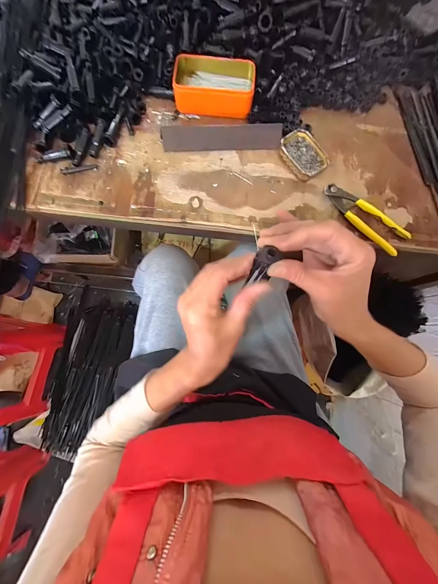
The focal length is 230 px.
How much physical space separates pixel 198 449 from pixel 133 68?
611 mm

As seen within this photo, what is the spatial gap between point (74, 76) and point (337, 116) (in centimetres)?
48.1

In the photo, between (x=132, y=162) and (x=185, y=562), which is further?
(x=132, y=162)

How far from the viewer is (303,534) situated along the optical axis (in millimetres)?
181

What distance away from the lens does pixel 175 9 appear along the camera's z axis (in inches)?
15.74

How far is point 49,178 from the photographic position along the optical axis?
421 millimetres

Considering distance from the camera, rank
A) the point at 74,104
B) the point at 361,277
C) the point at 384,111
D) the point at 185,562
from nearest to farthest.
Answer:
the point at 185,562
the point at 361,277
the point at 74,104
the point at 384,111

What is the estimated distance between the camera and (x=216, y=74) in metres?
0.437

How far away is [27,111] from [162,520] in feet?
2.013

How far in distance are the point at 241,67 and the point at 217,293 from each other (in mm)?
457

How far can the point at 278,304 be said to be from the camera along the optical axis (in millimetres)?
458

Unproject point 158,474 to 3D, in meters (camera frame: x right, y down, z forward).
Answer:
(-0.059, 0.177, 0.226)

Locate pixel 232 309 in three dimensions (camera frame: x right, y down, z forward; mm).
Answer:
(13, 17, 232)

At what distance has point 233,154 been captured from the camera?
0.436 metres

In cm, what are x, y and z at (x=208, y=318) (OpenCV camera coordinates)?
(-1.0, 2.5, 21.9)

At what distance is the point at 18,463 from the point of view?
922 millimetres

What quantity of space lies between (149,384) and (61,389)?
907 millimetres

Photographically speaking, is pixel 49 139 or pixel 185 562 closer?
pixel 185 562

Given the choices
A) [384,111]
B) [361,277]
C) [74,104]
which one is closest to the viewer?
[361,277]

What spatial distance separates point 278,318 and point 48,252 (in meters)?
0.944

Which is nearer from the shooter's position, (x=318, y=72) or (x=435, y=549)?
(x=435, y=549)

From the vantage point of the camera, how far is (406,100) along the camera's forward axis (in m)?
0.450

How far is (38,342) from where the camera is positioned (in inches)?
36.87
